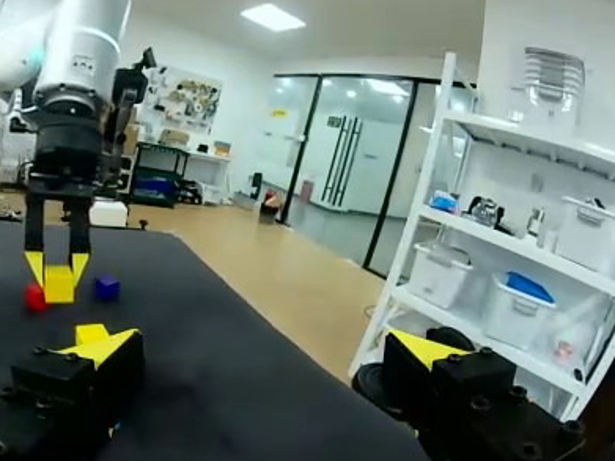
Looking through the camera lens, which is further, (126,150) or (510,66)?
(126,150)

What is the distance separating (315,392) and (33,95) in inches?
20.14

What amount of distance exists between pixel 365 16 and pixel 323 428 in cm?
328.0

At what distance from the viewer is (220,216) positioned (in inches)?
162.00

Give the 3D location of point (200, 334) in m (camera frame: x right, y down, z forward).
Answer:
(-0.161, 0.161, 0.476)

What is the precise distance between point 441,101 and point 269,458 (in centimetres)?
153.8

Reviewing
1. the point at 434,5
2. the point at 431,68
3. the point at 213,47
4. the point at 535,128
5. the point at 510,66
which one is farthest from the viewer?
the point at 213,47

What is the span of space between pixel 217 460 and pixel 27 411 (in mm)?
293

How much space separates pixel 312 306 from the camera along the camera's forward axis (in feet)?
8.019

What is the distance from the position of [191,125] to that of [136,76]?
2.075 meters

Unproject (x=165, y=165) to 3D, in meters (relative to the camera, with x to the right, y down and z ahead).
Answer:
(-1.899, -0.869, 4.143)

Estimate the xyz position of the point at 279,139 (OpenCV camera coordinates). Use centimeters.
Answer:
(-38.8, -128.6, 455.9)

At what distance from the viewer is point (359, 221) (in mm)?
3732

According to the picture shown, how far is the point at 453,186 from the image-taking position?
1784 millimetres

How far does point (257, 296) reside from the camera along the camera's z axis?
234.9 centimetres

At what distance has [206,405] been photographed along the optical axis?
339mm

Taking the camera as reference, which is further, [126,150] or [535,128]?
[126,150]

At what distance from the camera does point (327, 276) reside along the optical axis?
3.164m

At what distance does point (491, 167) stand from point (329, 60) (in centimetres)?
306.6

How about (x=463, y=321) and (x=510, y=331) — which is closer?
(x=510, y=331)

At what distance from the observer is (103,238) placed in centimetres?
68.0

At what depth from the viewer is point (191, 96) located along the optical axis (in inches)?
161.67

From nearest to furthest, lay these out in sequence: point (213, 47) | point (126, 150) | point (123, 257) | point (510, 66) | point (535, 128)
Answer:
point (123, 257)
point (535, 128)
point (510, 66)
point (126, 150)
point (213, 47)
